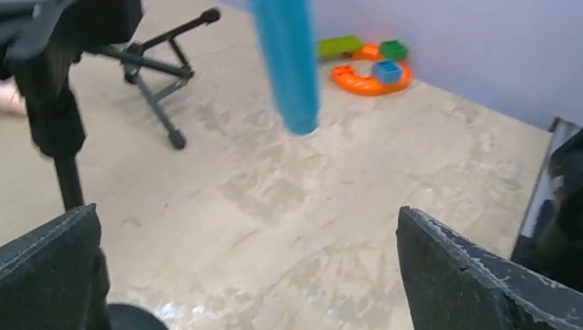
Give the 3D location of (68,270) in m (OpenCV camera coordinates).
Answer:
(-0.053, 0.025, 0.124)

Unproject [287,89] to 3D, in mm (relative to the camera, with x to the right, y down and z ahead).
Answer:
(-3, -46, 316)

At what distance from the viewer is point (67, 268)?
124mm

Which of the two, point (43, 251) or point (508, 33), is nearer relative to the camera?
point (43, 251)

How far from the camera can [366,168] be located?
2.084 ft

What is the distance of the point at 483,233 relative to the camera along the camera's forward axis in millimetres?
579

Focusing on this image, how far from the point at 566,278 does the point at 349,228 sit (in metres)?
0.211

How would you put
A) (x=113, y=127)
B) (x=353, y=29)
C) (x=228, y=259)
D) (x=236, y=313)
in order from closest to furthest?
(x=236, y=313), (x=228, y=259), (x=113, y=127), (x=353, y=29)

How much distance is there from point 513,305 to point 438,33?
76.0 cm

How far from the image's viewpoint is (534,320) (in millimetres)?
76

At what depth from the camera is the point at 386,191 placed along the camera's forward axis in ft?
2.000

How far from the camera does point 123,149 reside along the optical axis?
0.605 meters

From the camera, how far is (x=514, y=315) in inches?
3.25

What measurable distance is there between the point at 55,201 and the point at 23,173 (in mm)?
61

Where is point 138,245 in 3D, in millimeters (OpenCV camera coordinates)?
(-148, 77, 505)

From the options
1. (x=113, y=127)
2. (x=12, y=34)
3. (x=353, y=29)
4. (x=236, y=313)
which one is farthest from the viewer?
(x=353, y=29)

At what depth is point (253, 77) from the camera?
75.9 centimetres

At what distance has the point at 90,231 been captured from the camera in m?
0.139

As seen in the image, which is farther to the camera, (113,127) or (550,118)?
(550,118)

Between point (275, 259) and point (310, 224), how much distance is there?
0.062 meters

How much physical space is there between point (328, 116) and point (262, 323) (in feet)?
1.075

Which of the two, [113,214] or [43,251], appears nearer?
[43,251]

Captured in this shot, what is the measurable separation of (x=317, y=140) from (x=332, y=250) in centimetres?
17.5
